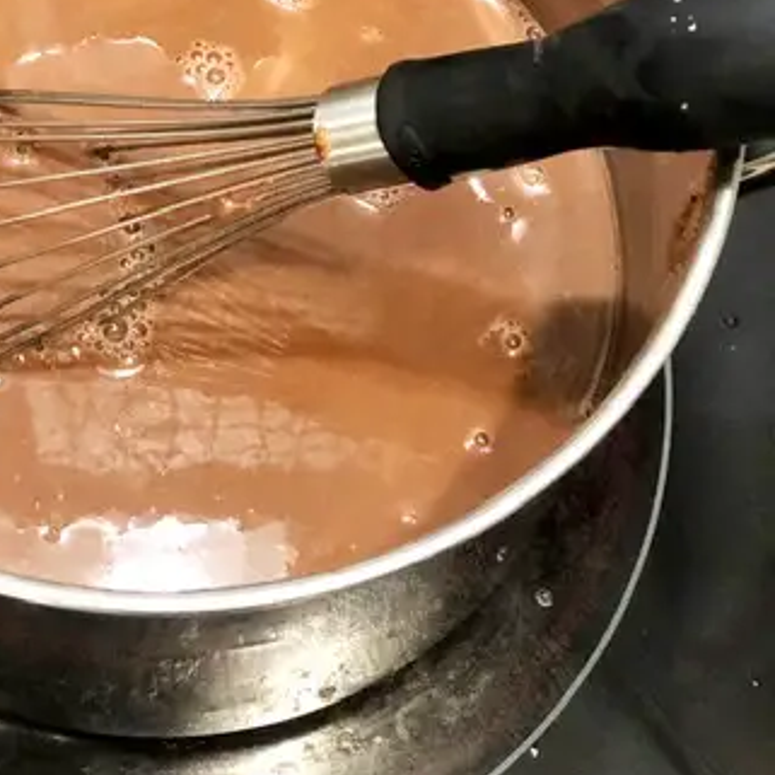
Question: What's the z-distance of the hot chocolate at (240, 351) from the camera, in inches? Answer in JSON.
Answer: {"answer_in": 24.3}

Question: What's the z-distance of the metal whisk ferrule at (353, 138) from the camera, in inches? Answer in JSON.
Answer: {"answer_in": 20.7}

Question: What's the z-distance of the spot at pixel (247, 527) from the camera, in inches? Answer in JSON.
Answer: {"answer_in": 23.4}

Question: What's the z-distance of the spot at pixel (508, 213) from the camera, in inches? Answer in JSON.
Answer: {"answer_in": 25.3}

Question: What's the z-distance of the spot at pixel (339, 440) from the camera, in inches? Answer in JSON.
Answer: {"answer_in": 23.8}

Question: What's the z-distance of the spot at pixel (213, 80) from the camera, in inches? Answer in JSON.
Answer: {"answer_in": 26.0}

